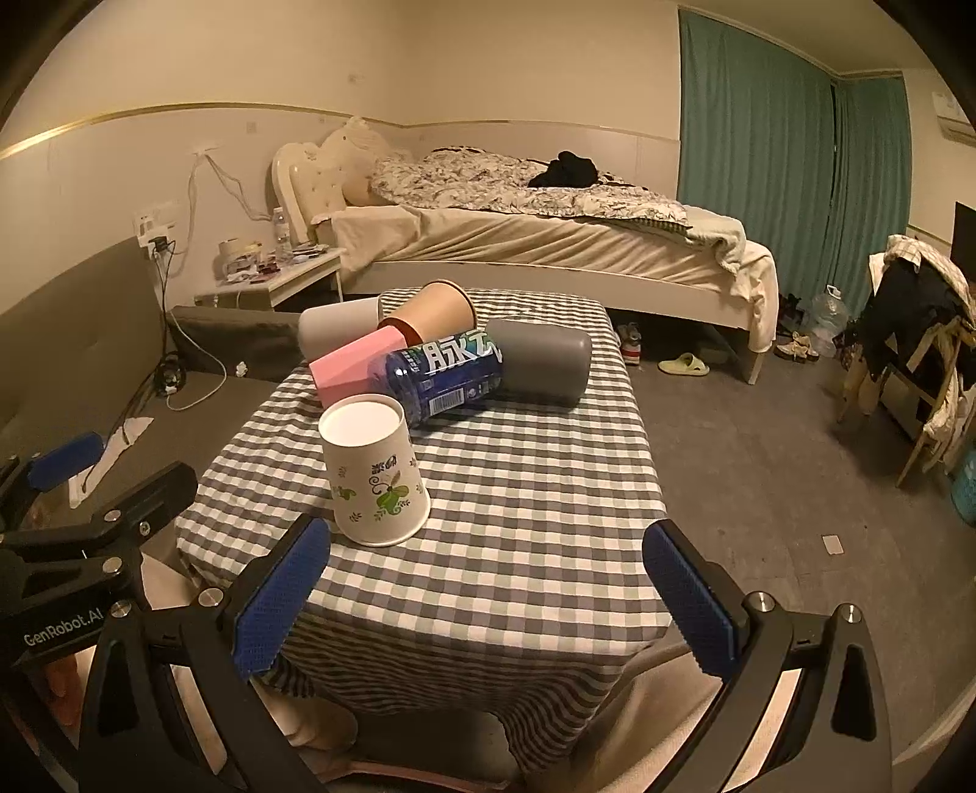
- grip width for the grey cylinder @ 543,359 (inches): 3.2
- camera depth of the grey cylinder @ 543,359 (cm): 34.1
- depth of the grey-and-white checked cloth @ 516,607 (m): 0.199
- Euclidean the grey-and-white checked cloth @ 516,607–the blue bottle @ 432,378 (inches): 7.3
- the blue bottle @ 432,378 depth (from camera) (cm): 30.3
